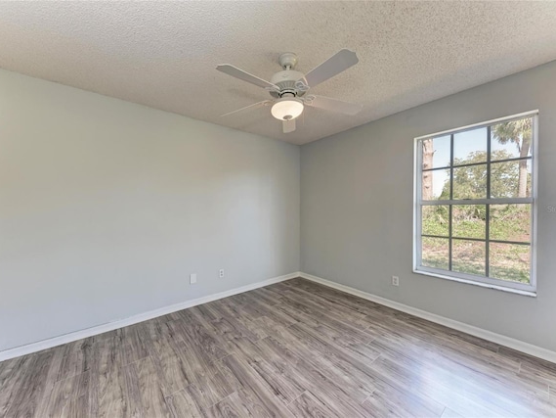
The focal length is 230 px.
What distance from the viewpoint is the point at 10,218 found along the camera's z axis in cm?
189

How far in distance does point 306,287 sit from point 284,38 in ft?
10.8

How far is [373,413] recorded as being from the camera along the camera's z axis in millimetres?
1467

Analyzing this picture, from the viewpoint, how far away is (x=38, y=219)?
2003 mm

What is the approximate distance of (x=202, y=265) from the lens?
3.09m

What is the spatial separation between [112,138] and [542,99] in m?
4.11

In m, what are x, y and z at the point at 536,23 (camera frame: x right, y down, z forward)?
(1.72, -1.24, 1.57)

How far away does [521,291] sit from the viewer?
7.05 ft

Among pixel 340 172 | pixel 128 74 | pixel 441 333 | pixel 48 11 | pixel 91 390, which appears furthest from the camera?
pixel 340 172

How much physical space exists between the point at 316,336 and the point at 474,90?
9.77 ft

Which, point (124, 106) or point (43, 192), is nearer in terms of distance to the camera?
point (43, 192)

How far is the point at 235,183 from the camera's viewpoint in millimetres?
3443

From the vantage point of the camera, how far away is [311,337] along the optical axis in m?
2.31

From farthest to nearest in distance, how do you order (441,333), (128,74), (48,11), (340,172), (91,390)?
(340,172) > (441,333) > (128,74) > (91,390) > (48,11)

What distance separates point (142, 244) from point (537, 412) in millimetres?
3547

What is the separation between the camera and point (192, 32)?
1.54 m

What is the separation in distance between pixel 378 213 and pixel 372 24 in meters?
2.23

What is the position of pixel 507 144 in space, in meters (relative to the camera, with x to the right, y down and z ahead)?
(2.22, -0.63, 2.28)

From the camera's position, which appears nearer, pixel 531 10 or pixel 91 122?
pixel 531 10

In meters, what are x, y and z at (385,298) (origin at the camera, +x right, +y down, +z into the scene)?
(1.43, 1.19, 3.07)

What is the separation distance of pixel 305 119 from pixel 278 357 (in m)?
2.79

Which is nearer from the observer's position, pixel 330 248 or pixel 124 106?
pixel 124 106

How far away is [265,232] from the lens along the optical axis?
12.6 ft
